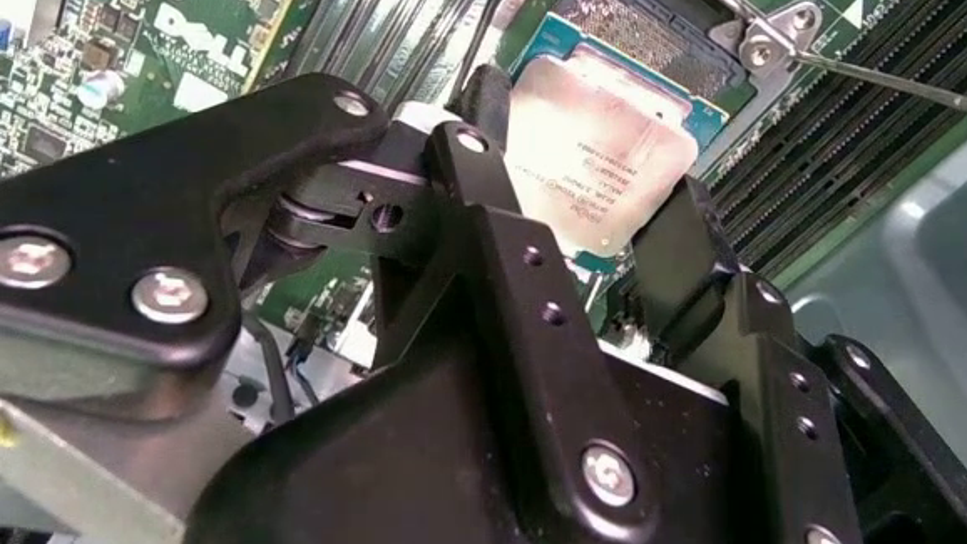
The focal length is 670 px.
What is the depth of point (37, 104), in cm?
19.7
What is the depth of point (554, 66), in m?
0.140
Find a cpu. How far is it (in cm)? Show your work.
Pixel: (611, 148)
Opposite edges: (509, 94), (667, 197)
Span in pixels = sqrt((667 - 509)^2 + (197 - 94)^2) = 189 px
Actual span: about 4.5 cm
Depth = focal length * actual span / span in pixels = 670 * 4.5 / 189 = 16.0 cm
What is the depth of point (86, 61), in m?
0.183
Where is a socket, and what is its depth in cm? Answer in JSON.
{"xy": [644, 24], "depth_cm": 17.0}
